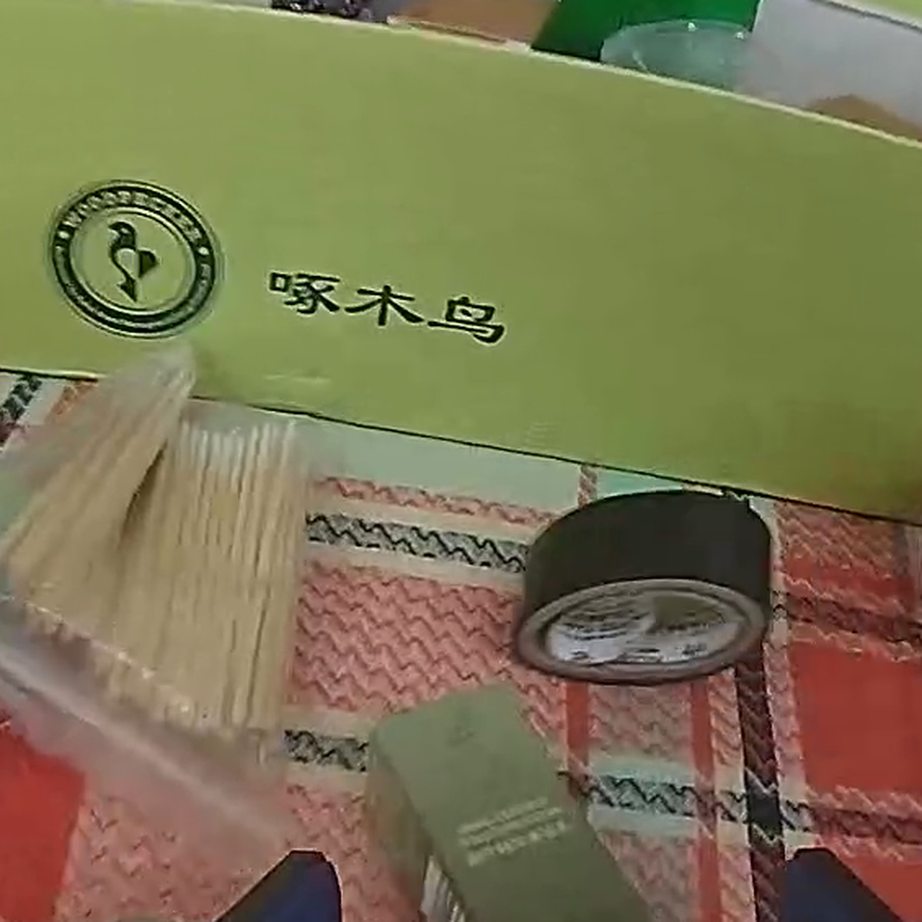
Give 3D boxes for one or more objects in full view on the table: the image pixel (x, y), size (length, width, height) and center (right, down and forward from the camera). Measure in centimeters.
- black tape roll: [656, 586]; [4.0, 1.9, 3.1]; [3.1, 2.4, 21.1] cm

